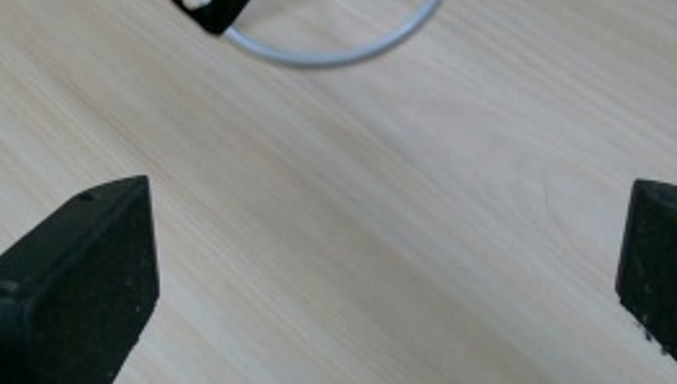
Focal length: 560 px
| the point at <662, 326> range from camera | 8.7cm. |
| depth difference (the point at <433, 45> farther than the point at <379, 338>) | 3.8cm. |
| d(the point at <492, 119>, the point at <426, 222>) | 5.8cm. |
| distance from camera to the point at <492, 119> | 25.6cm. |
